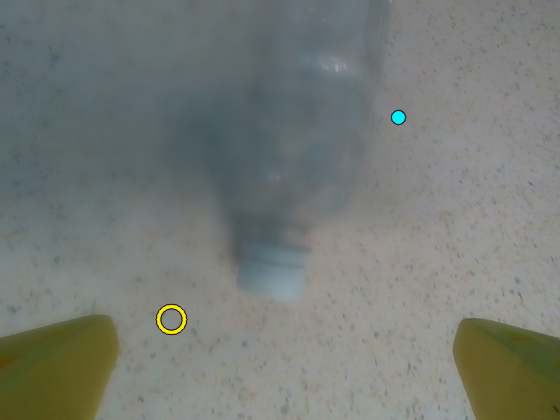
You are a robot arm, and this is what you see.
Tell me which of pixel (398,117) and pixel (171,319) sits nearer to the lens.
Pixel (171,319)

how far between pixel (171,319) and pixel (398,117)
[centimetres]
About 17.5 centimeters

